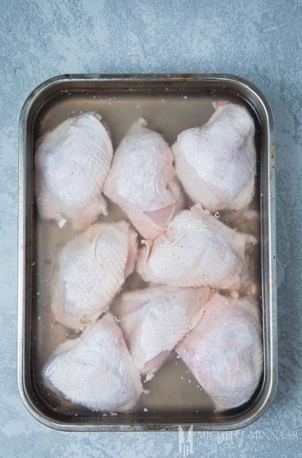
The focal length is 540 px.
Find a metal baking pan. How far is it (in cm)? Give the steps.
Pixel: (42, 241)
Edges: (127, 428), (141, 76)
Size in the image = √((141 - 127)² + (428 - 76)²) = 352 px
Actual size ≈ 36.5 cm
Distance from the camera = focal length × actual size / size in the image = 540 × 36.5 / 352 = 56.0 cm
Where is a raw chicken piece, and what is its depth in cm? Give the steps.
Pixel: (145, 181)
Edges: (135, 122), (154, 237)
Size in the image = √((154 - 135)² + (237 - 122)²) = 117 px
Actual size ≈ 12.0 cm
Distance from the camera = focal length × actual size / size in the image = 540 × 12.0 / 117 = 55.4 cm
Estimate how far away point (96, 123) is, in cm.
56.0
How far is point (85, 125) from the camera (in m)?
0.557
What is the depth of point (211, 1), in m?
0.598
